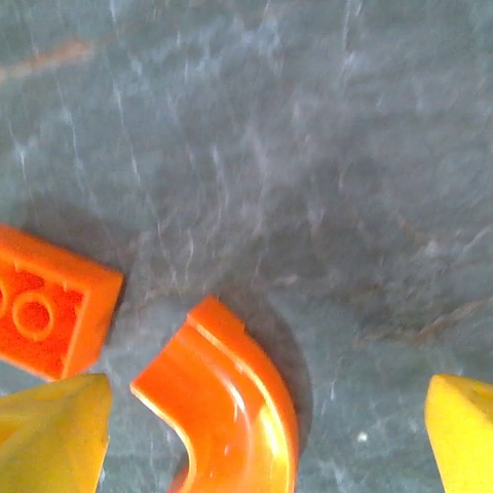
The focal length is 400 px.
In the image, is the orange square lego located at [28, 301] up or down from the orange arch lego located at [228, 410]?
up

From the camera's view, to reach the orange square lego located at [28, 301], which way must the orange arch lego located at [228, 410] travel horizontally?
left

